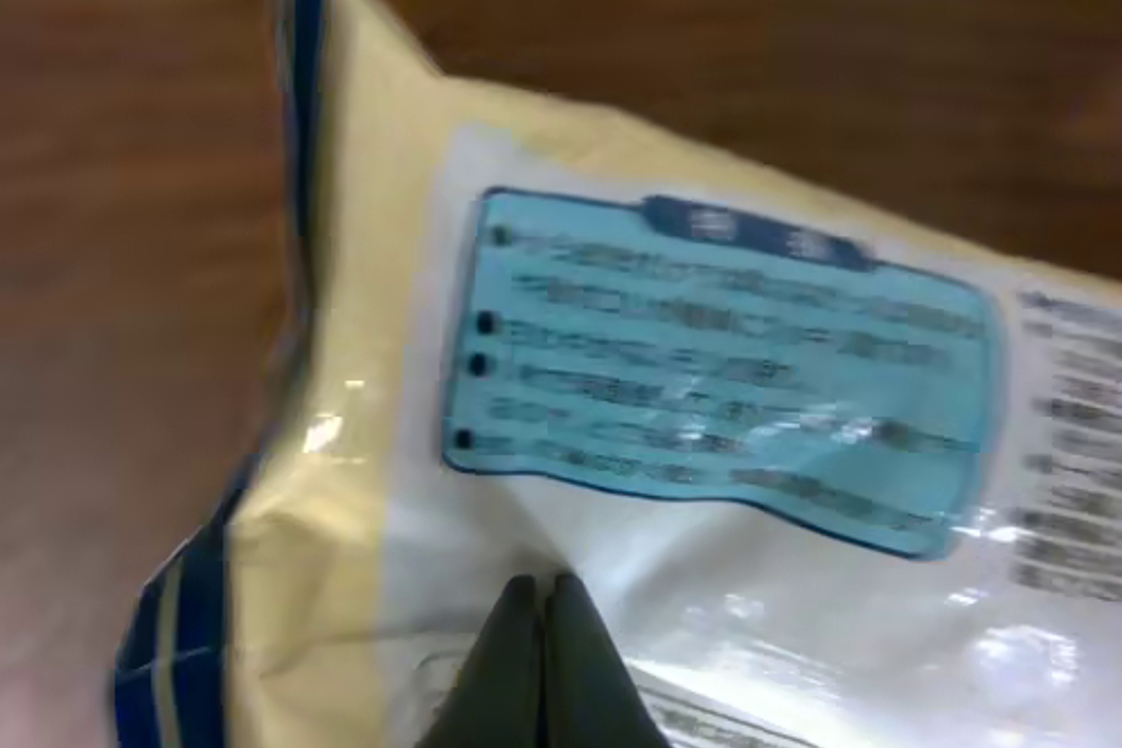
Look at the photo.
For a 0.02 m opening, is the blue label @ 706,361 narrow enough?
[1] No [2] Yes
[1]
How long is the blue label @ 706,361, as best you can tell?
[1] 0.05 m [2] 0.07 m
[2]
